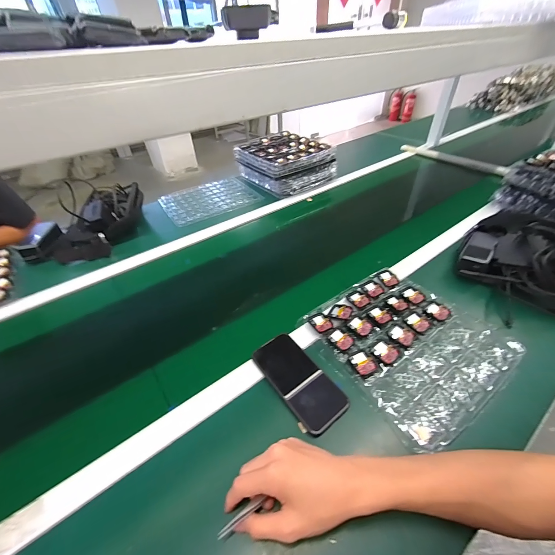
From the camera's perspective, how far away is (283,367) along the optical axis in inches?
17.81

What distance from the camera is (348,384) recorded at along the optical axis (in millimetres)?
434

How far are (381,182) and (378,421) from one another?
1.273 metres

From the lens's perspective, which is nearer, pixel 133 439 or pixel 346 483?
pixel 346 483

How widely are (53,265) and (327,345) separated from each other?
2.465ft

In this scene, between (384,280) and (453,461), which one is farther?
(384,280)

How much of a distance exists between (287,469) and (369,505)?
88 mm

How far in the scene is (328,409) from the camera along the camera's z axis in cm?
40.0

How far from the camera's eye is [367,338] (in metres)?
0.496

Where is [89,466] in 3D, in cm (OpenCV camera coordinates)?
(-25.3, 25.5, 37.2)

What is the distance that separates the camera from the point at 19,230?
3.104 feet

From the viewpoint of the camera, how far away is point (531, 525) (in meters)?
0.279

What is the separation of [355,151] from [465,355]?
4.430 ft

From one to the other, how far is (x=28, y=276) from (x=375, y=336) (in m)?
0.837

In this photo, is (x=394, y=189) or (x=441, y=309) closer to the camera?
(x=441, y=309)

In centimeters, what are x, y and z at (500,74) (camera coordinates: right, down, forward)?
(147.8, -135.1, 183.2)

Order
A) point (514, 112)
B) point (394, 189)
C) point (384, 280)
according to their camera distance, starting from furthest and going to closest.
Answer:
point (514, 112) > point (394, 189) > point (384, 280)

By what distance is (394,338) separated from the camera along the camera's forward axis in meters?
0.486

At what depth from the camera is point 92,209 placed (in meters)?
0.770

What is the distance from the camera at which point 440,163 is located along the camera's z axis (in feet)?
3.827

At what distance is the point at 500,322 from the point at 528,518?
339 mm

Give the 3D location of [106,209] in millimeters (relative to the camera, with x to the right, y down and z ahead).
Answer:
(-476, -188, 769)

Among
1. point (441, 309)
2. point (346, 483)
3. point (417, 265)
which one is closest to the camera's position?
point (346, 483)
